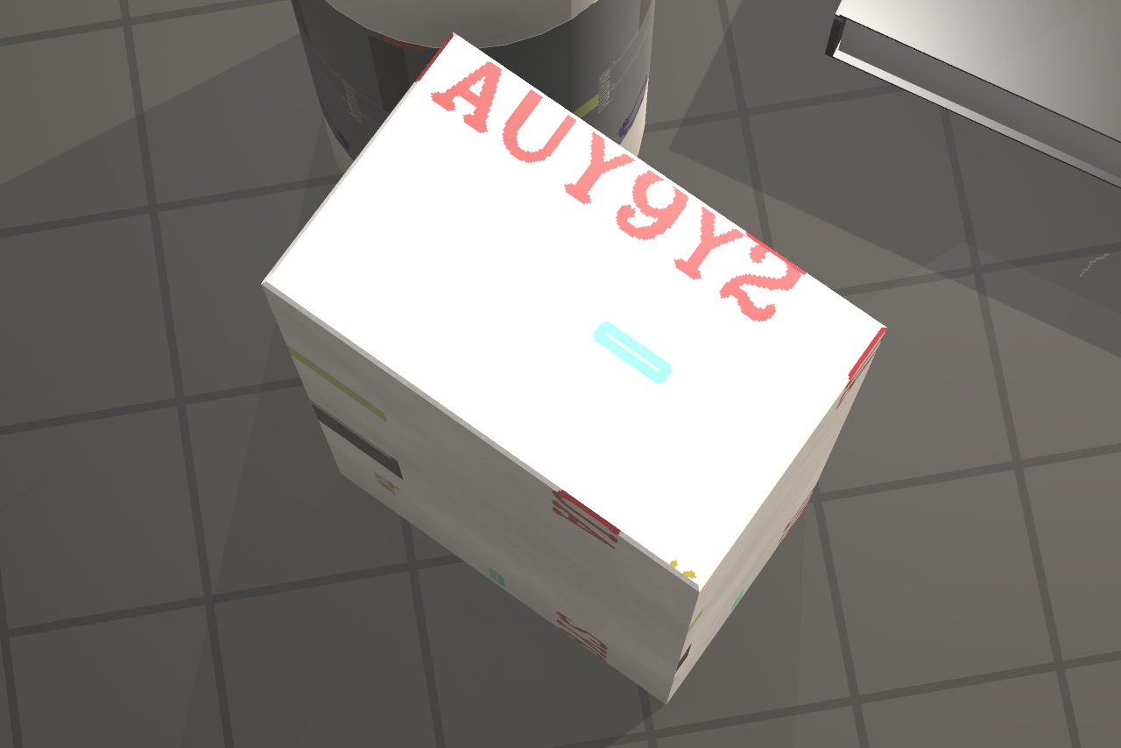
* **the spot at (x=629, y=127) vs the box at (x=566, y=364) depth delta (cm):** 15
* **the spot at (x=314, y=165) distance to camera (cm):** 68
* **depth at the spot at (x=352, y=139) (cm):** 62
* **the spot at (x=728, y=18) camera distance (cm):** 68
* **depth to the spot at (x=1017, y=49) (cm):** 65
* **the spot at (x=330, y=182) camera depth (cm):** 68
